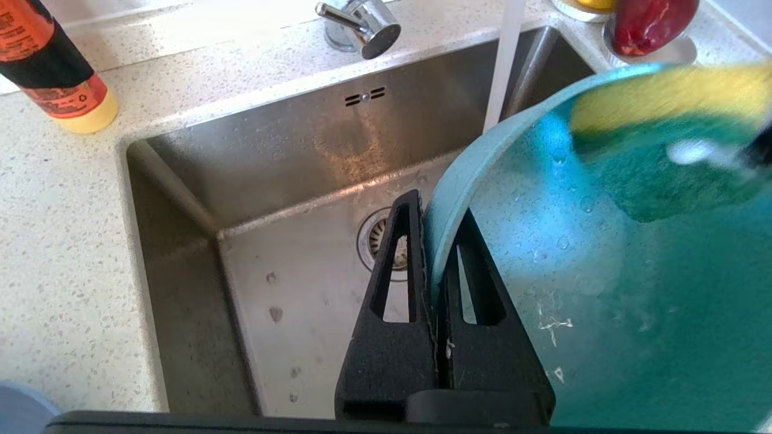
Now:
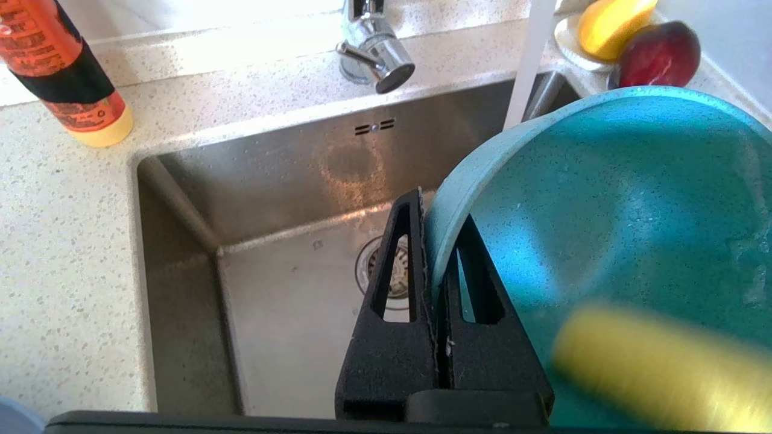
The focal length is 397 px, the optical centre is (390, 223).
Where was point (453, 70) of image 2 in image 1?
[442, 31]
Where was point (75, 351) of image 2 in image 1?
[79, 335]
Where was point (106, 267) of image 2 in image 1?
[102, 252]
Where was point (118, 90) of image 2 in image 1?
[99, 74]
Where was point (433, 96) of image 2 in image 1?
[423, 59]
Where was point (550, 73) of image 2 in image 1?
[542, 29]
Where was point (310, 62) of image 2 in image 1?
[294, 33]
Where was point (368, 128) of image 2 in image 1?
[358, 97]
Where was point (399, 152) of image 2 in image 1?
[392, 121]
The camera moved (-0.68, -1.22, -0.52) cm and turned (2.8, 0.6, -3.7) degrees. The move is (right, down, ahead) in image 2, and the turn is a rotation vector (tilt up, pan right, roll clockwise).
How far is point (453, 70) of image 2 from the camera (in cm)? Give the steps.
Match in image 1: (442, 31)
Lens distortion: small
Without the rotation = (442, 31) rotated by (-2.8, -0.6, 3.7) degrees = (448, 58)
Parallax in y = 58 - 70 = -12 px
Pixels from centre = 58 - 223 = -165 px
Depth = (focal length * move down - pixels from centre * move ahead) / parallax = (397 * (-1.22) - (-165) * (-0.52)) / (-12) = (-484.34 - 85.8) / (-12) = -570.14 / (-12) = 47.5 cm
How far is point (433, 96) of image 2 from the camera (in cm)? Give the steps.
Match in image 1: (423, 59)
Lens distortion: small
Without the rotation = (423, 59) rotated by (-2.8, -0.6, 3.7) degrees = (428, 84)
Parallax in y = 84 - 96 = -12 px
Pixels from centre = 84 - 223 = -139 px
Depth = (focal length * move down - pixels from centre * move ahead) / parallax = (397 * (-1.22) - (-139) * (-0.52)) / (-12) = (-484.34 - 72.28) / (-12) = -556.62 / (-12) = 46.4 cm
